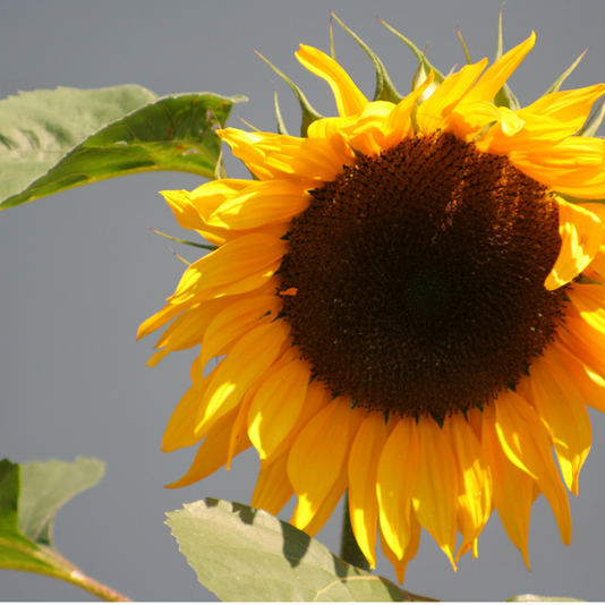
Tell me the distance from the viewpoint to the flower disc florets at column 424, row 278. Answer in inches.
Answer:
23
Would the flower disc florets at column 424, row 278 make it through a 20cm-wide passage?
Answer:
yep
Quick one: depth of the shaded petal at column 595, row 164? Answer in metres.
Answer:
0.55
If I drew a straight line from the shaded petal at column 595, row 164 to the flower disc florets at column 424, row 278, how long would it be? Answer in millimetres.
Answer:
93
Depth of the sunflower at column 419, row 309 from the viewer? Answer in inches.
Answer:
24
